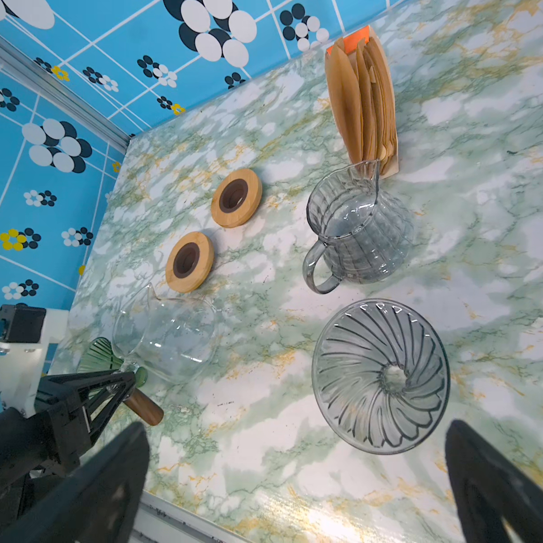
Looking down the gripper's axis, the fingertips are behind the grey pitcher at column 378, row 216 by 20.9 cm.
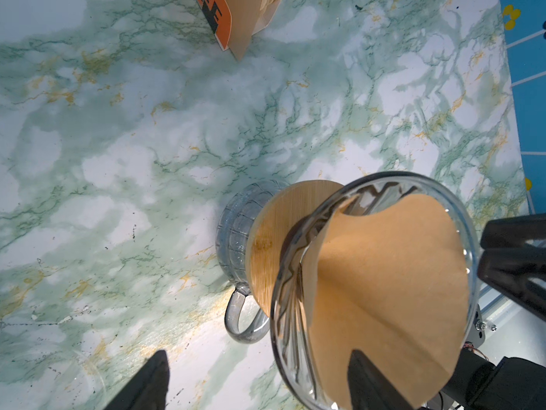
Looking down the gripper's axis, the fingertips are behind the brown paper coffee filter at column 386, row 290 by 5.4 cm.
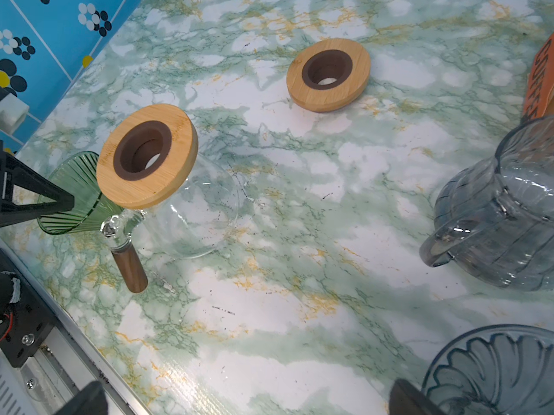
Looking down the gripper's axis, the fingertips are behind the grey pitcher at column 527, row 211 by 10.1 cm.
